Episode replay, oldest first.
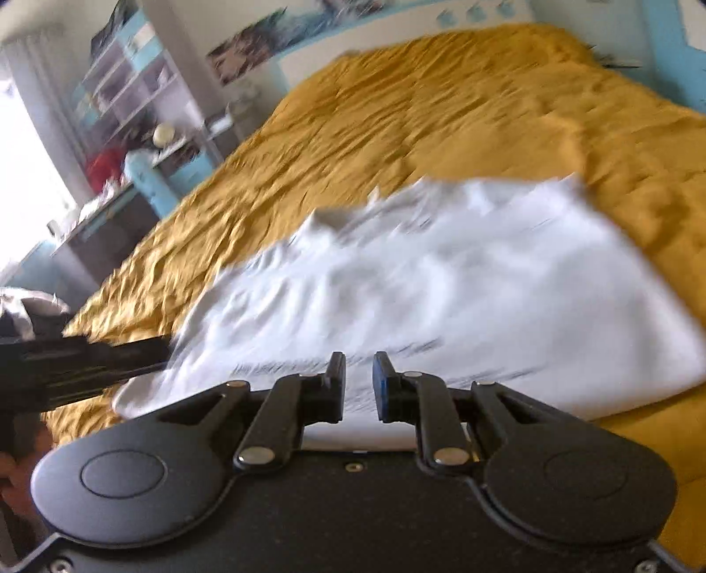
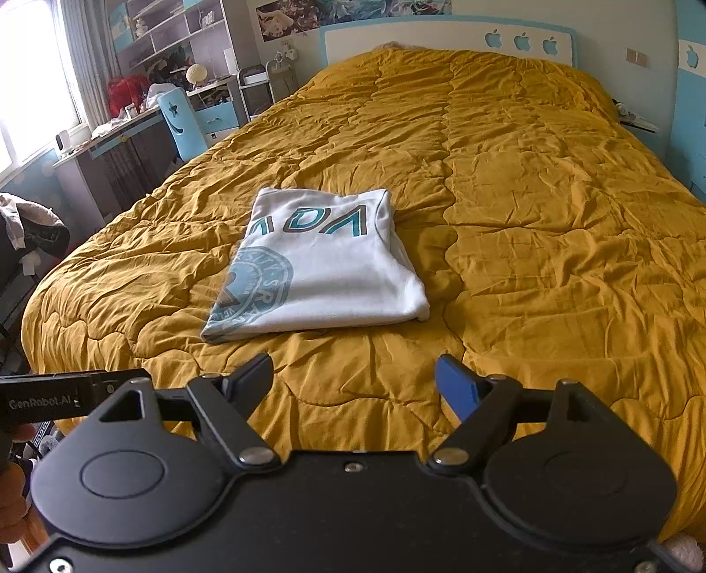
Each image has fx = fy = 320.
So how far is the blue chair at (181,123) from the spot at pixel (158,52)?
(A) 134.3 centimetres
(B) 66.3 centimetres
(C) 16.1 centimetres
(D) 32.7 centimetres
(A)
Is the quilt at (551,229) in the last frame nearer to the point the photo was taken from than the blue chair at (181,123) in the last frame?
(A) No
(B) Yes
(B)
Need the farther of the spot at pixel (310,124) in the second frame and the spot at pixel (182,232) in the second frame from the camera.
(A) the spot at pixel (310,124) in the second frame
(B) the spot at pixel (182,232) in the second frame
(A)
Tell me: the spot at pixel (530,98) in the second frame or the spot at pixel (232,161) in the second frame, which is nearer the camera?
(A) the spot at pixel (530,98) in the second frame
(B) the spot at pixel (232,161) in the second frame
(B)
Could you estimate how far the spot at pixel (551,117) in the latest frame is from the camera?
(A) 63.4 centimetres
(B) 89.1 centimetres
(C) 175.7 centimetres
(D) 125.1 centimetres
(B)
